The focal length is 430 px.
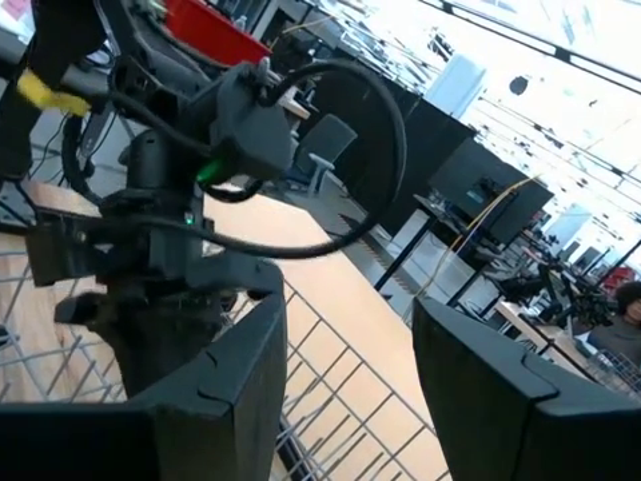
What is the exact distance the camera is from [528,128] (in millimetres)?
5307

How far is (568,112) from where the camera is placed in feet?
16.81

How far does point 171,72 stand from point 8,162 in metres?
0.42

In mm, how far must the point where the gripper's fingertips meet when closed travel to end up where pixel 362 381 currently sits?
889

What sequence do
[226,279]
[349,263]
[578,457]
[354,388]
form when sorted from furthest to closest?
[349,263] → [354,388] → [226,279] → [578,457]

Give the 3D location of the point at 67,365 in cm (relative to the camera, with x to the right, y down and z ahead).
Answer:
(-32.5, 16.0, 54.3)

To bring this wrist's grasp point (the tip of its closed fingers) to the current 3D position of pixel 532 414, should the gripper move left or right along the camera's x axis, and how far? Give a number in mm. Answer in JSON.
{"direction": "right", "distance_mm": 20}

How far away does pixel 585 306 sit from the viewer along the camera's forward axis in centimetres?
289.3

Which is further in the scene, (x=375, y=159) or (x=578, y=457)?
(x=375, y=159)

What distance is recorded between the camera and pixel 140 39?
372 millimetres

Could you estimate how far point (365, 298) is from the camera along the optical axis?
138.1 centimetres

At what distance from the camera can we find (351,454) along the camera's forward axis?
713mm

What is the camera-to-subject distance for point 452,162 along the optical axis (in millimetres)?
3176

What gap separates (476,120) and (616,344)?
3553 millimetres

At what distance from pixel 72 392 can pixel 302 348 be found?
475mm

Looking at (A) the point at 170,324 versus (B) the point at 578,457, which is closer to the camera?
(B) the point at 578,457

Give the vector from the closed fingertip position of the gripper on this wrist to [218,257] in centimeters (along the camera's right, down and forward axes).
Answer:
(-7.0, -0.9, 14.9)

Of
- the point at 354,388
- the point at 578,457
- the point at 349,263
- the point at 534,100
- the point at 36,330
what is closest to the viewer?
the point at 578,457

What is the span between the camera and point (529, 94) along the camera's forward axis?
528.8 centimetres

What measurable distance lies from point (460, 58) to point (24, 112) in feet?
18.94

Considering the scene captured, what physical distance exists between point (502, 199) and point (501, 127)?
3115mm

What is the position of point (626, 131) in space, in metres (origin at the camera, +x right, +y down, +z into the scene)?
(3.431, -1.218, 4.859)

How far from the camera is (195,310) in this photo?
28.1 cm

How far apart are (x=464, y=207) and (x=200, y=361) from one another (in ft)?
9.83

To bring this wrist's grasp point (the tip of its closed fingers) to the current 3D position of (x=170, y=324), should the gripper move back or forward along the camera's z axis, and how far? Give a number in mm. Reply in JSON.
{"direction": "forward", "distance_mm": 166}

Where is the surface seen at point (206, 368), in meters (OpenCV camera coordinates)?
(-0.018, 0.020, 0.068)
